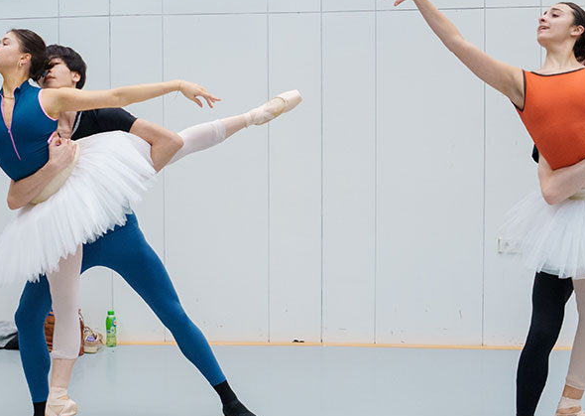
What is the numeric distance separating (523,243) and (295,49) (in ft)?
7.67

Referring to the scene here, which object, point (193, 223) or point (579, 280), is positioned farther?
point (193, 223)

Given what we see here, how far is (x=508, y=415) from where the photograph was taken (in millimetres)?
3226

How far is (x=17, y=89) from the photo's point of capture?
288 cm

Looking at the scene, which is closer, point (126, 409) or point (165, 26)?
point (126, 409)

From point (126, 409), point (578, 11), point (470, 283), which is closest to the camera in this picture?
point (578, 11)

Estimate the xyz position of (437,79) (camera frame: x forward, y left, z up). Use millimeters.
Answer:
(4521, -862, 760)

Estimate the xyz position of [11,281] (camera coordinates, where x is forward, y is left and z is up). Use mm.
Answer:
(2802, 975, -255)

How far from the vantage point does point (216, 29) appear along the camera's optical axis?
471cm

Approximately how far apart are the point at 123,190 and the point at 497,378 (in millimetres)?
2103

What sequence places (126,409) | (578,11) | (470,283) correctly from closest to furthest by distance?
(578,11)
(126,409)
(470,283)

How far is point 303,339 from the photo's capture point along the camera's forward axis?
15.5ft

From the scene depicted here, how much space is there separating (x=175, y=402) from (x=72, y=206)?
1200mm

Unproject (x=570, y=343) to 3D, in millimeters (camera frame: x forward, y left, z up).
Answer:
(4432, -1633, -794)

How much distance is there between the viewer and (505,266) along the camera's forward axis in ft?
14.8

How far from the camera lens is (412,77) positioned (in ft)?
14.9

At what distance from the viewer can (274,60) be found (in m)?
4.66

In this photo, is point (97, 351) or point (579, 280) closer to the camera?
point (579, 280)

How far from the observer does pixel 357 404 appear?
135 inches

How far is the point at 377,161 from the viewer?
15.1ft

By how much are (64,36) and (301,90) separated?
151cm

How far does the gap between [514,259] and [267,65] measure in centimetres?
188

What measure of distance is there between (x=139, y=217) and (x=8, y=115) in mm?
2028
